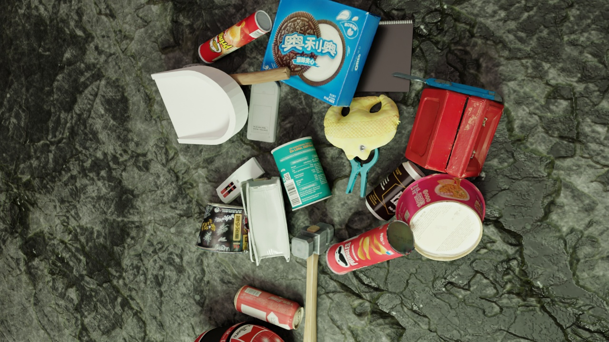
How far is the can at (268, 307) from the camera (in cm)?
108.3
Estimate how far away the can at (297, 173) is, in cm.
100.0
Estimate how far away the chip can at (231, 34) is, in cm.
103.3
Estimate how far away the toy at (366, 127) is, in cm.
94.7
